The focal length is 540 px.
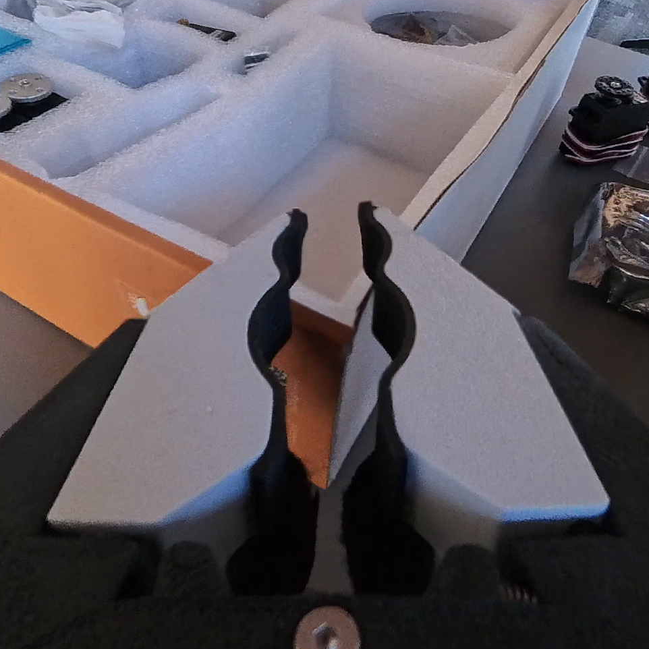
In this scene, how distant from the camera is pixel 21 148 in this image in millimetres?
185

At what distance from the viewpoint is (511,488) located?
69 millimetres

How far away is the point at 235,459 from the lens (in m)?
0.073

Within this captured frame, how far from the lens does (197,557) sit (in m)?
0.063

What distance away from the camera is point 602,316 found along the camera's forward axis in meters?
0.247

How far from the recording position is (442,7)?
0.323 meters

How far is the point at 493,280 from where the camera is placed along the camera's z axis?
25.7 cm

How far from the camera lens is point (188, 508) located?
68 mm

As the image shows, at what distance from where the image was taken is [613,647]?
0.053 m
